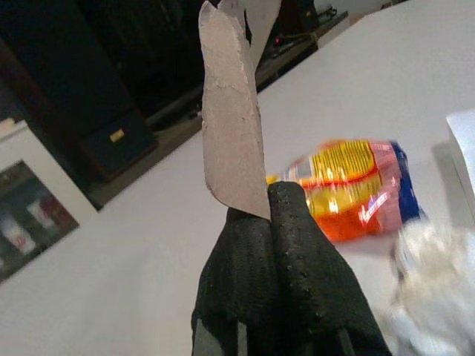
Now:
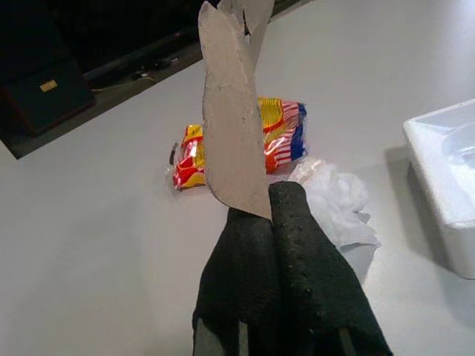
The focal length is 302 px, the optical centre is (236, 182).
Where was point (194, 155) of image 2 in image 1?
hidden
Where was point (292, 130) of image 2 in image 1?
[395, 183]
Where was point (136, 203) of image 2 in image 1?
hidden
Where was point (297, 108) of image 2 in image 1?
[392, 150]
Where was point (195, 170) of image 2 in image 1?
hidden
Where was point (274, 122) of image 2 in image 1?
[365, 171]
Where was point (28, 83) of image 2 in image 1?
[99, 135]
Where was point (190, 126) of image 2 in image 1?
hidden
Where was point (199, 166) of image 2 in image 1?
hidden
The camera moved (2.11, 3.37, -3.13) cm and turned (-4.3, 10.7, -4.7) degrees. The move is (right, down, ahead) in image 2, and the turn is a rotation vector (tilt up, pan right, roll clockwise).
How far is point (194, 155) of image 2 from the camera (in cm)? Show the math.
Same point in image 1: hidden, so can't triangulate
Estimated depth: about 27.4 cm
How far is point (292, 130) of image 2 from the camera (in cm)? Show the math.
Same point in image 1: (395, 183)
Lens distortion: small
Without the rotation = (395, 183) rotated by (4.3, -10.7, 4.7) degrees = (329, 171)
Disparity in y = 171 - 130 = 41 px
Pixels from centre = 171 - 182 = -11 px
Depth = (focal length * move down - pixels from centre * move ahead) / disparity = (302 * 3.37 - (-11) * (-3.13)) / 41 = (1017.74 - 34.43) / 41 = 983.31 / 41 = 24.0 cm
